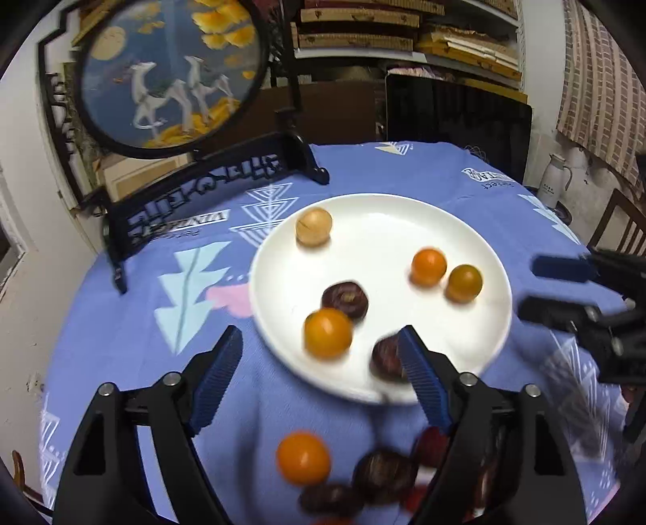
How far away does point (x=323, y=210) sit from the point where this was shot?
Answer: 10.9 in
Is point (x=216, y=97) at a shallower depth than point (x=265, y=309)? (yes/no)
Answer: no
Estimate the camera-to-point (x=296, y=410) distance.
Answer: 6.6 in
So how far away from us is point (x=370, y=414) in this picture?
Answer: 6.3 in
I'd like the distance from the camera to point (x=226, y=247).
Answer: 12.2 in
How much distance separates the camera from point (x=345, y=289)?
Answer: 8.3 in
